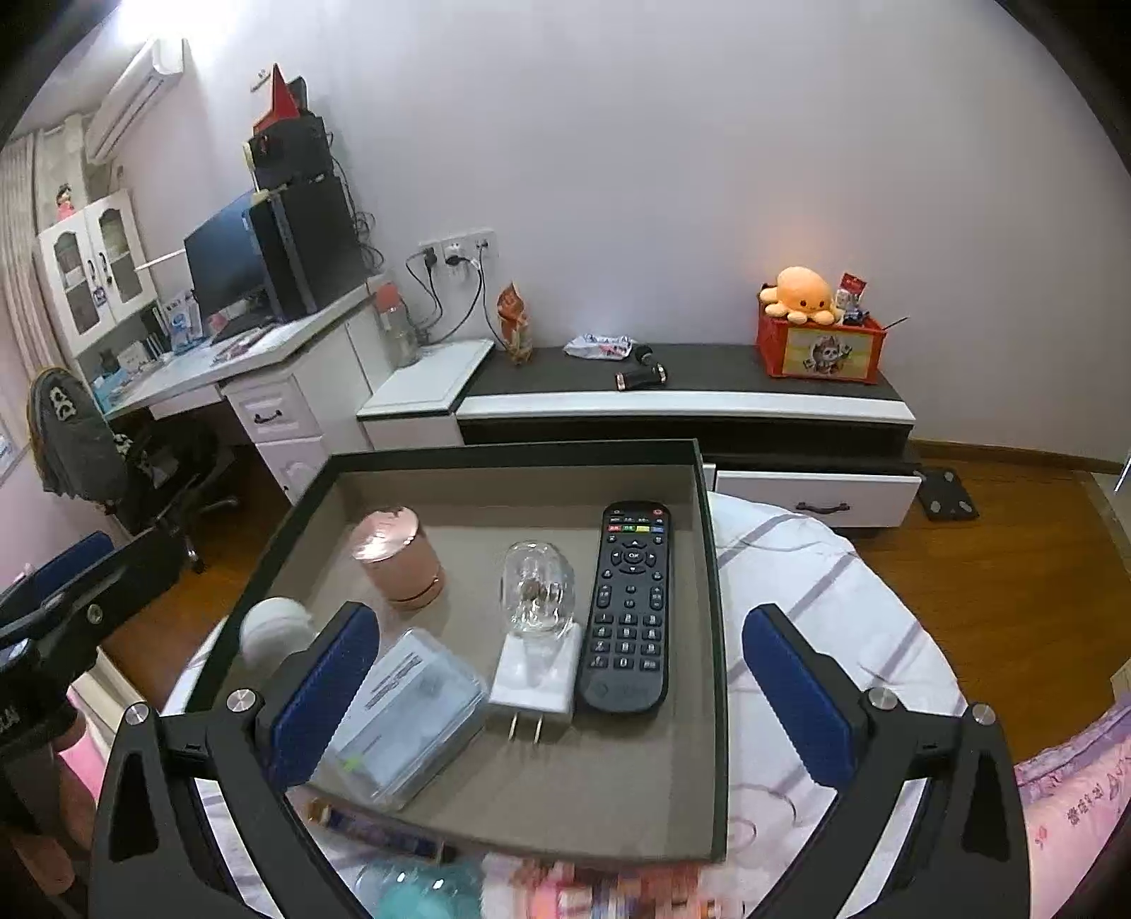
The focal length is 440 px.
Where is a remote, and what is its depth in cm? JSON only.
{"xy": [622, 674], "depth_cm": 19.7}
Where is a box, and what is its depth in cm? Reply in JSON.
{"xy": [811, 352], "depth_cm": 93.0}
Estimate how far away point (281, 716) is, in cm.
6.0
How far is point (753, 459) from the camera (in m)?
0.957
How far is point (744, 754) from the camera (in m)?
0.169
